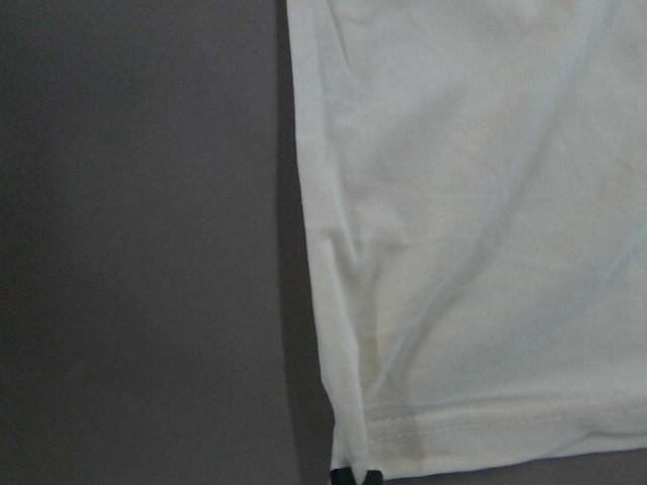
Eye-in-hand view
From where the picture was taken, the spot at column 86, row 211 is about 16 centimetres away.
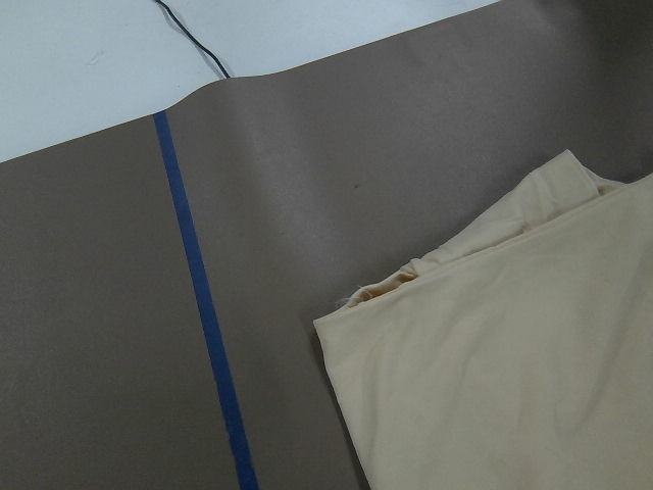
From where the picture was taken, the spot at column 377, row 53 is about 37 centimetres away.
